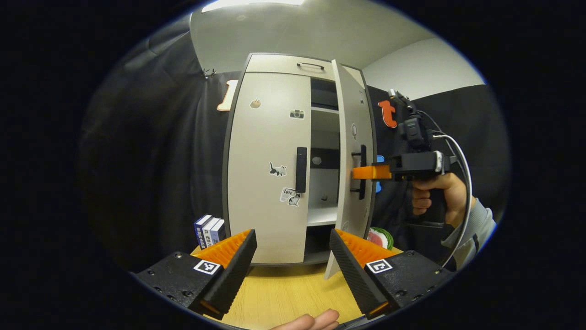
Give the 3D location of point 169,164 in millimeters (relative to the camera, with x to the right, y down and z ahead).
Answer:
(-619, -15, 545)

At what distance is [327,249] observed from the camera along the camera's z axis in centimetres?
56.0

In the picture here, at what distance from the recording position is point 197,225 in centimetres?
44.8

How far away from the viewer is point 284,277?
45.3 cm

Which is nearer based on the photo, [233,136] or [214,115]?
[233,136]

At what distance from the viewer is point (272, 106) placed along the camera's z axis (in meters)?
0.42

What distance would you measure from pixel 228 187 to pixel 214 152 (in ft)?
1.67

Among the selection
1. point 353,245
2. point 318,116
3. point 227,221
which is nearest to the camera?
point 353,245

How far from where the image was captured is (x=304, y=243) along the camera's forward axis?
16.96 inches

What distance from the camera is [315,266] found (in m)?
0.53

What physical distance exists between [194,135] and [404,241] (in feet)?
5.75

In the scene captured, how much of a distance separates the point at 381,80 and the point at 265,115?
1.71 m

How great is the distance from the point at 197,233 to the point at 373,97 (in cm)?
137.7

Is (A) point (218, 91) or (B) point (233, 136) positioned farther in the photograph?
(A) point (218, 91)

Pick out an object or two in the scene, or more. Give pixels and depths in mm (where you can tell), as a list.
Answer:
- pale wooden bench [284,293]
- bright strip light [252,3]
- shoe cabinet [270,184]: 414 mm
- plain grey ceiling [293,27]

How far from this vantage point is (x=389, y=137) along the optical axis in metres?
0.83

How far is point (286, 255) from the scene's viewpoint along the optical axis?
0.42 m

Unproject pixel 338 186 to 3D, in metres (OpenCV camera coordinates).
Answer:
(0.255, 0.123, 0.786)
